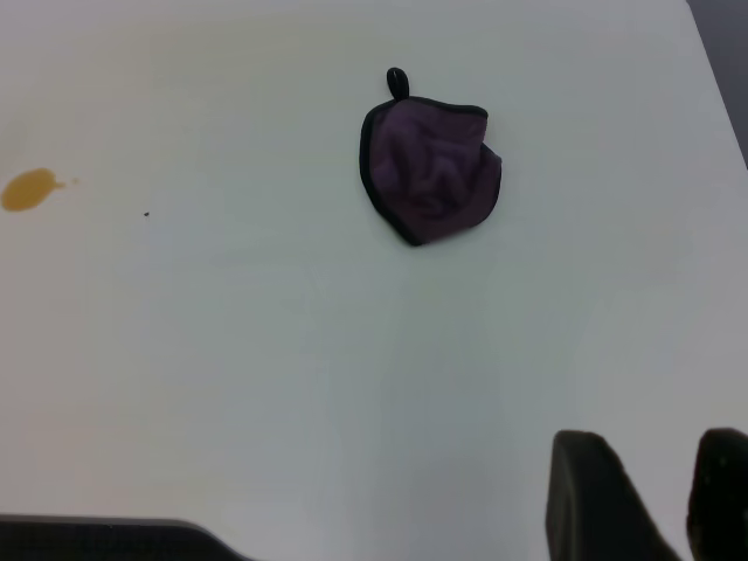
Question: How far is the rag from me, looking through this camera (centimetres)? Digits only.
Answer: 59.6

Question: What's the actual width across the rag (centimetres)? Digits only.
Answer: 13.4

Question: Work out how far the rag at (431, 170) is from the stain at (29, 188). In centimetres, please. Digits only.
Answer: 33.4

